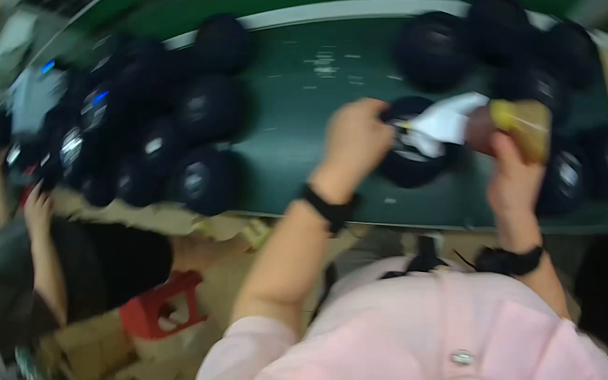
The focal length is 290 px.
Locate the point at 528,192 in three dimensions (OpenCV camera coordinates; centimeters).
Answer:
(25.3, 0.3, 25.1)

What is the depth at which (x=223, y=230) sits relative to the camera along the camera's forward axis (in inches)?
57.25

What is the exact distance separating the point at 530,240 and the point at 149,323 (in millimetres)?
1541

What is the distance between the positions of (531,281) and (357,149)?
0.277 metres

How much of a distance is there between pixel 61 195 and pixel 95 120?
1.691ft

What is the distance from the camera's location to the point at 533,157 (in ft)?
0.759

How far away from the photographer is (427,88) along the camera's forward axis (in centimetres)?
44.7

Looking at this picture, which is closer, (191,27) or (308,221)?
(308,221)

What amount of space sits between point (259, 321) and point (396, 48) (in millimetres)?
467

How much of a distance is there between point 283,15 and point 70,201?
33.26 inches

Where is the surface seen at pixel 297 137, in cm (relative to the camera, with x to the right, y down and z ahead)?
(-1.3, -9.8, 52.9)

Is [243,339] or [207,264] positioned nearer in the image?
[243,339]

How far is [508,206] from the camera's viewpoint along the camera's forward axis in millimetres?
267

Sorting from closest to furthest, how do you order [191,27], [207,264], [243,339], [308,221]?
[243,339]
[308,221]
[191,27]
[207,264]

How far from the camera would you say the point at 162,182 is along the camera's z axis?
1.866 ft

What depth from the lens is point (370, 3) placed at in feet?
1.388

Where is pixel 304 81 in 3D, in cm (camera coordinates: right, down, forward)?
(-0.1, -20.5, 51.5)

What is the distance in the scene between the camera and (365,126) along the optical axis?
335 mm

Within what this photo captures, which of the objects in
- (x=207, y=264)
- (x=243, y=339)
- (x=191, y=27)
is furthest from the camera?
(x=207, y=264)

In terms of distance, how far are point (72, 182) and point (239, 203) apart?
2.020 feet

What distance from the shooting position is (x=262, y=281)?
32.0cm

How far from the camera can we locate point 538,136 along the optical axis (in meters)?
0.217
